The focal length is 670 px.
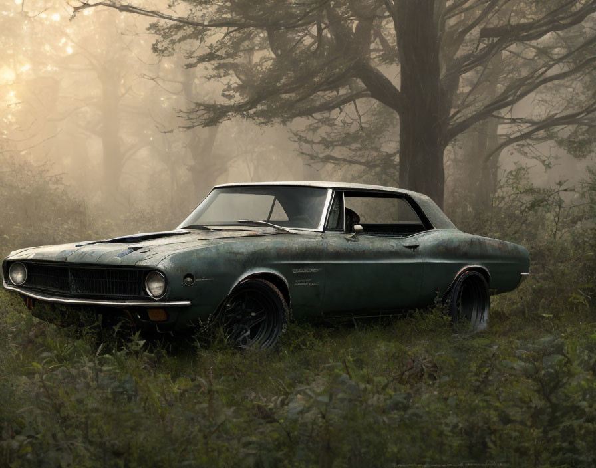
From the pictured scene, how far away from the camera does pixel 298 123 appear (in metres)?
42.4

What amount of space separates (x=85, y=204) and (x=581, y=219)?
14077mm

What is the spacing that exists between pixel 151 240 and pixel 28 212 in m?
13.7

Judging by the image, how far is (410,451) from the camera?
9.55ft

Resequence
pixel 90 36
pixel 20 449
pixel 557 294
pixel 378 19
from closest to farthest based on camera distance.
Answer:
1. pixel 20 449
2. pixel 557 294
3. pixel 378 19
4. pixel 90 36

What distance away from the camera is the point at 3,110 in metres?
27.3

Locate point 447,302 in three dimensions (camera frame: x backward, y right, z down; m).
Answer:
(-6.41, 1.43, 0.65)

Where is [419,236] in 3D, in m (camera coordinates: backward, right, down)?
(-6.38, 1.15, 0.03)

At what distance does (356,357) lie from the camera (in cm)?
464

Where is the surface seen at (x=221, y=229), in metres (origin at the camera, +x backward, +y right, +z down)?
(-5.77, -0.66, -0.04)

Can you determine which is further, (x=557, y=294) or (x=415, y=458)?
(x=557, y=294)

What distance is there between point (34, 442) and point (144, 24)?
49490 millimetres

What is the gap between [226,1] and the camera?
13.2 meters

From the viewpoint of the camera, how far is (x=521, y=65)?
22.5 metres

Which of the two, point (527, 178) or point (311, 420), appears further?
point (527, 178)

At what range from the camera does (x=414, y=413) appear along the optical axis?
3180 millimetres

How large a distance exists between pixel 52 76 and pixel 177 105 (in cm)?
829

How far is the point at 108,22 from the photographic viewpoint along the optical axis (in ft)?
136

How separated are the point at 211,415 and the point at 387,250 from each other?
3.13 meters

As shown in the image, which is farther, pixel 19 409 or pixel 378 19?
pixel 378 19

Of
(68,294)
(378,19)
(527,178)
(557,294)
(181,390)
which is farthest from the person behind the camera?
(378,19)

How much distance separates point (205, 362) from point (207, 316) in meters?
0.40

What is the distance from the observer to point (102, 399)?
3.35 metres
